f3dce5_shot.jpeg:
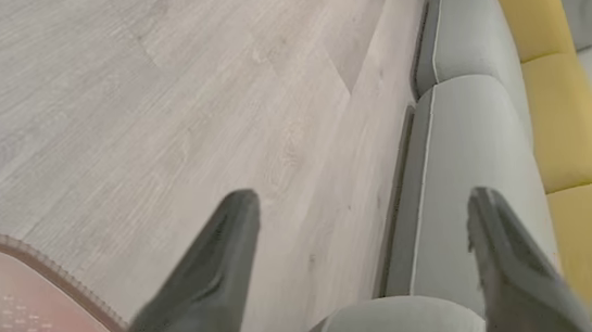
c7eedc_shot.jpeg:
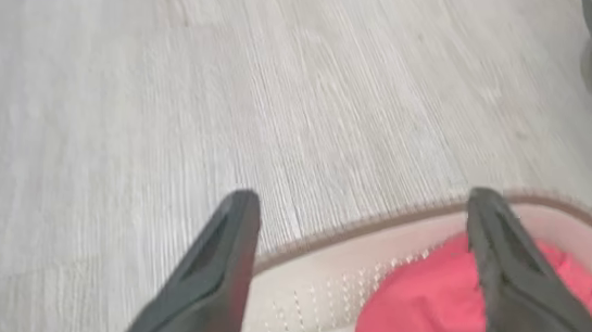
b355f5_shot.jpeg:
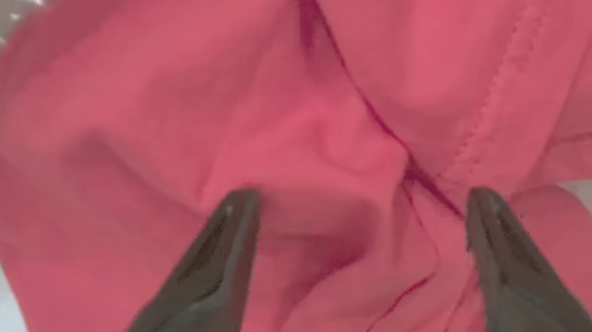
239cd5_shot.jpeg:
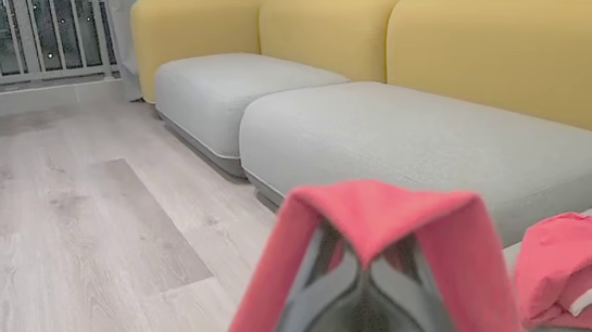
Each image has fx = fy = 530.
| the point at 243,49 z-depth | 310.0 centimetres |
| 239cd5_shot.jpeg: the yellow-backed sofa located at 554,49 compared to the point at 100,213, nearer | The yellow-backed sofa located at 554,49 |
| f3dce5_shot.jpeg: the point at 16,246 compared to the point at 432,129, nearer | The point at 16,246 |
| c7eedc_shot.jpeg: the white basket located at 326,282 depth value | 39.0 centimetres |
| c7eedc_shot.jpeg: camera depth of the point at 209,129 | 62.7 centimetres |
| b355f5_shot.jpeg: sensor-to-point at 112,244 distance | 14.2 centimetres |
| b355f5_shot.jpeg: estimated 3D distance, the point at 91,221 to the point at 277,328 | 5.3 centimetres |
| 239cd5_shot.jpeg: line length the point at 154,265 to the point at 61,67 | 277.8 centimetres |
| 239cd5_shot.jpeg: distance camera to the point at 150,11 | 293.0 centimetres |
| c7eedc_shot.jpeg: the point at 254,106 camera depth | 64.1 centimetres |
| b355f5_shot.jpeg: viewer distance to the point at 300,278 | 13.1 centimetres |
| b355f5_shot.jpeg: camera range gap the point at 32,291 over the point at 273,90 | 3.7 centimetres |
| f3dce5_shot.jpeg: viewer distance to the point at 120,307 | 65.3 centimetres |
